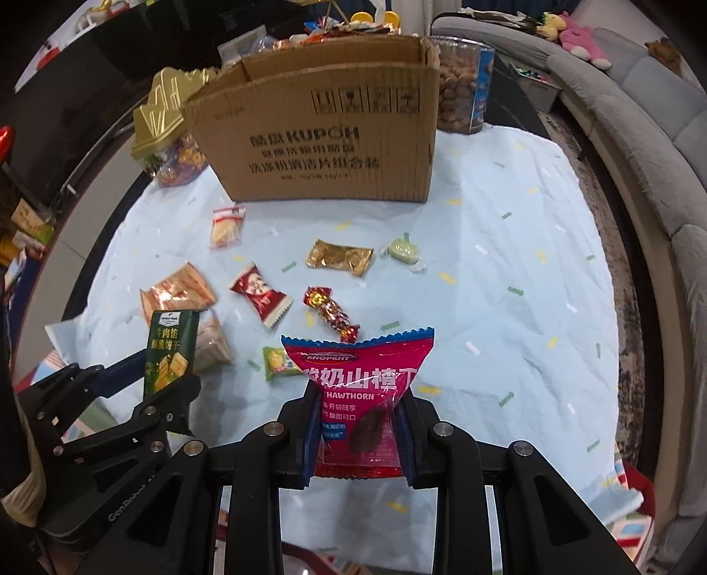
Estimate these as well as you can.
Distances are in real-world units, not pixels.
Distance between the spot at (x=183, y=186) and the spot at (x=484, y=109) please
Tell me briefly.

About 18.7 inches apart.

Tell me the distance between the spot at (x=372, y=415) and the spot at (x=210, y=306). Tell me briefly.

Looks like 8.7 inches.

How far is the spot at (x=304, y=99) from where the picture was taken? Tell me briefly.

Maybe 6.5 inches.

